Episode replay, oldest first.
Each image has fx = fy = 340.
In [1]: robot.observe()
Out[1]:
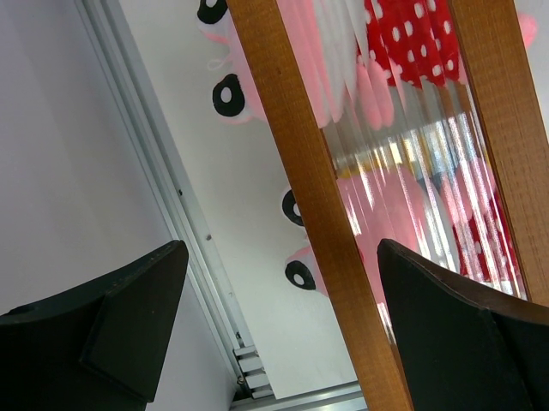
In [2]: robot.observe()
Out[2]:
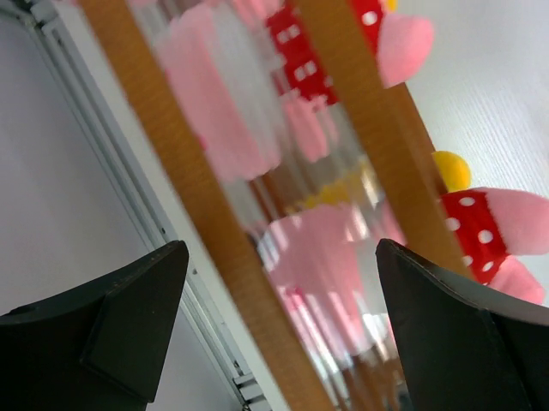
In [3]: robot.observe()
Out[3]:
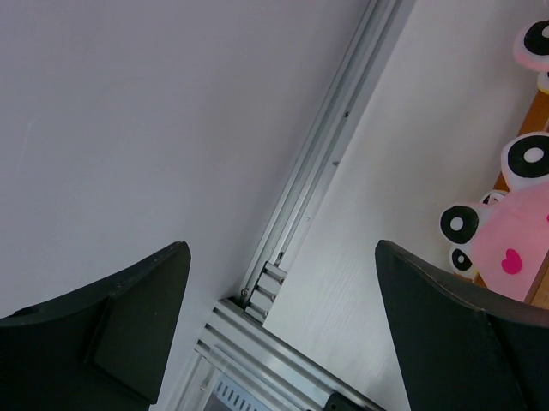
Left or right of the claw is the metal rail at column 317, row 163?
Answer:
Right.
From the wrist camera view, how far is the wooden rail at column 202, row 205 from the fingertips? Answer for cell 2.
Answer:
Around 4.2 cm.
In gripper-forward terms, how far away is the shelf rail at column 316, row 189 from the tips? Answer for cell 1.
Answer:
Around 1.9 cm.
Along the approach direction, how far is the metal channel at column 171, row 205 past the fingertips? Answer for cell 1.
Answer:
Around 23.7 cm.
